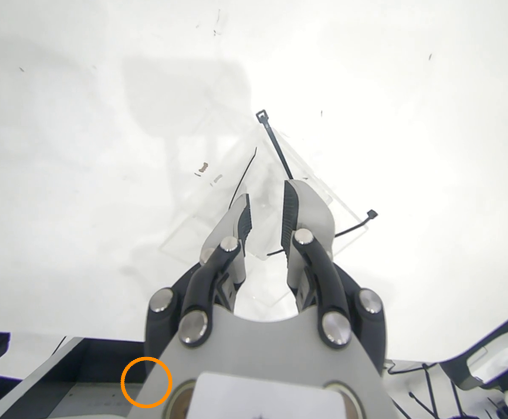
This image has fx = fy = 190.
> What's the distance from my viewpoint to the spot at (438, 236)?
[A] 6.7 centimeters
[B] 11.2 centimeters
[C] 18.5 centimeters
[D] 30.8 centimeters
C
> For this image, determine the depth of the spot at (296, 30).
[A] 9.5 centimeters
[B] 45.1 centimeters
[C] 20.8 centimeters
A
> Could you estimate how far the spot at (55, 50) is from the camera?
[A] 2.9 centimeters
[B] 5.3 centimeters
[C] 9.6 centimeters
C
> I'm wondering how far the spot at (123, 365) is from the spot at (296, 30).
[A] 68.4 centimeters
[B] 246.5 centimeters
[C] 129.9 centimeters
A
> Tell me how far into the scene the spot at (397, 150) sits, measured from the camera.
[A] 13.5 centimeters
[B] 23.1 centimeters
A
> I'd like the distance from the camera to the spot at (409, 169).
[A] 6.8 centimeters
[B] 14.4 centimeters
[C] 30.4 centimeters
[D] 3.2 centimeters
B
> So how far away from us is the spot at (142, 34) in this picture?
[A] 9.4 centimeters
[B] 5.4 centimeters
A
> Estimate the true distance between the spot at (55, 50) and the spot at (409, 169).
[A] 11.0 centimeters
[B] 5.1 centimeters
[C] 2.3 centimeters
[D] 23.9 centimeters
D
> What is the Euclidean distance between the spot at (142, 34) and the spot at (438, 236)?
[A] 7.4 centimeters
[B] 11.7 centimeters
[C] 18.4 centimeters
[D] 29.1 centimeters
D
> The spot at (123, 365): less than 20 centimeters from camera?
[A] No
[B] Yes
A
